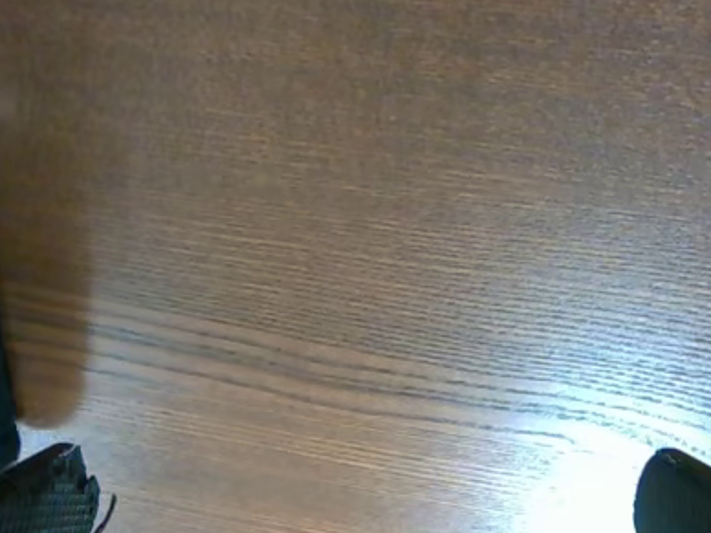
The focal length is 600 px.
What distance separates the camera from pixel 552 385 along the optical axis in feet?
0.757

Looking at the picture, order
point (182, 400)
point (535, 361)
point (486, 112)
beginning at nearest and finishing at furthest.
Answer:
1. point (486, 112)
2. point (535, 361)
3. point (182, 400)

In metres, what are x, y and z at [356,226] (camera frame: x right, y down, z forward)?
(0.000, -0.015, 0.223)

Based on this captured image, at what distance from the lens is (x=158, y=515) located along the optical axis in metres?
0.288

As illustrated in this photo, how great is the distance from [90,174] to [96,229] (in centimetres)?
2.3

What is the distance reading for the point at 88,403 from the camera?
10.74 inches

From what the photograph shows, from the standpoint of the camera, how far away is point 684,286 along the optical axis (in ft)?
0.686

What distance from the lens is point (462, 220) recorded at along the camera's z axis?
8.47 inches

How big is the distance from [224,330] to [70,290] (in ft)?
0.228

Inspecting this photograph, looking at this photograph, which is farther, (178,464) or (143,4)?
(178,464)

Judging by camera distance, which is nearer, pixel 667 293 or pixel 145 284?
pixel 667 293

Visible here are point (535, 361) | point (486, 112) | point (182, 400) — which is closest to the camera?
point (486, 112)

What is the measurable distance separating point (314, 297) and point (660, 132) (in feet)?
0.448

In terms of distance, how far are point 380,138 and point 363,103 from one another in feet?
0.044

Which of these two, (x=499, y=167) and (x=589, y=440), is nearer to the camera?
(x=499, y=167)

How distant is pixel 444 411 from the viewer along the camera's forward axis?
24.3 cm

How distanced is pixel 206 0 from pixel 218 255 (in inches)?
3.67

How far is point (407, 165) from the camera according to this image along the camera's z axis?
0.212 meters

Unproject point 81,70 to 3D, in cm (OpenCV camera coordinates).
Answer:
(-10.2, -7.3, 22.1)

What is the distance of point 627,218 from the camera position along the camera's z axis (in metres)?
0.205

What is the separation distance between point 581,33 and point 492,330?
0.356 feet

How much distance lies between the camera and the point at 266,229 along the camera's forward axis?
0.229m

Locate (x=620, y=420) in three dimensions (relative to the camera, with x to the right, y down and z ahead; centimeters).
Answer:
(10.3, 6.0, 23.1)
